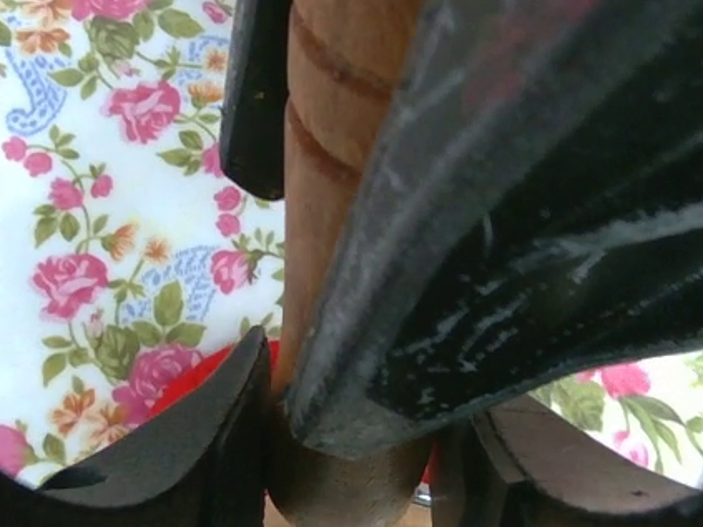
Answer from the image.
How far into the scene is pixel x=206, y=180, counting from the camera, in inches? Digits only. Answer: 8.2
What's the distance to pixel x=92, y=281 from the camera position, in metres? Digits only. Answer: 0.202
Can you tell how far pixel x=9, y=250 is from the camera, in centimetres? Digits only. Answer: 20.0
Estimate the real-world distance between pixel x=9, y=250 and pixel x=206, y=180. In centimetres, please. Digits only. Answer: 5.8
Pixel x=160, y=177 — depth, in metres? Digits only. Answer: 0.206
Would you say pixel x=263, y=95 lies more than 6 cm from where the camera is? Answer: yes
